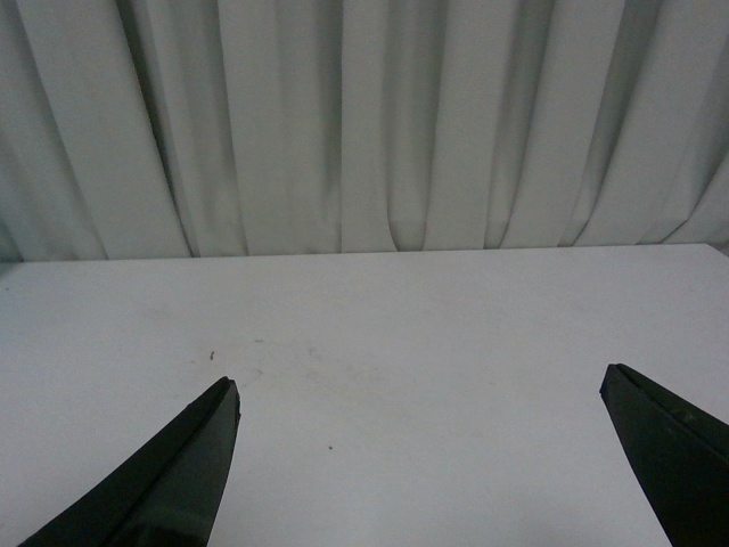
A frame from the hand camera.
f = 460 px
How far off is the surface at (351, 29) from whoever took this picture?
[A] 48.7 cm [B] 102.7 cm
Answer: A
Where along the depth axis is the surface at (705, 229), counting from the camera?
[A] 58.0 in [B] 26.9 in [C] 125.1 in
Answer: B
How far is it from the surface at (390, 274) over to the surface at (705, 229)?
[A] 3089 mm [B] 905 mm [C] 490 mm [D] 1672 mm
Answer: C
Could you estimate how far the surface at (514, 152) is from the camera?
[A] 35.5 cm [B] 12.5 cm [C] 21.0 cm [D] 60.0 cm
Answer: D
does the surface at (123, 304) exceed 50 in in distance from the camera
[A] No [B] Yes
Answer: A
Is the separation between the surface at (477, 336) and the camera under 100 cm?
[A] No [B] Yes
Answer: B
